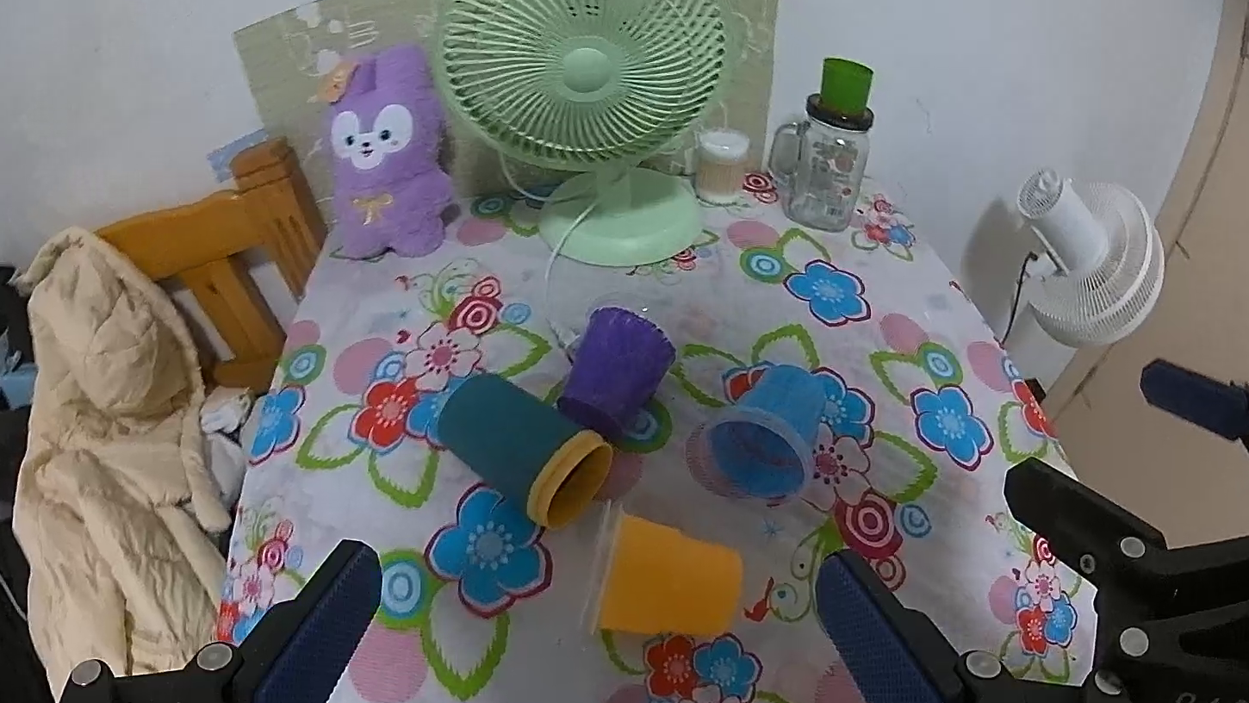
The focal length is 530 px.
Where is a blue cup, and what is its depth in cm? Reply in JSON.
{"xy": [770, 408], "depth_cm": 30.7}
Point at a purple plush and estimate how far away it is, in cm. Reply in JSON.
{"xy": [392, 190], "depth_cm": 47.4}
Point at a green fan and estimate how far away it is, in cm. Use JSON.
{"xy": [583, 35], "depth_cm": 29.2}
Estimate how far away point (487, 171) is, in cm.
58.4
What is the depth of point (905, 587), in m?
0.290
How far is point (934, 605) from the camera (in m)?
0.279
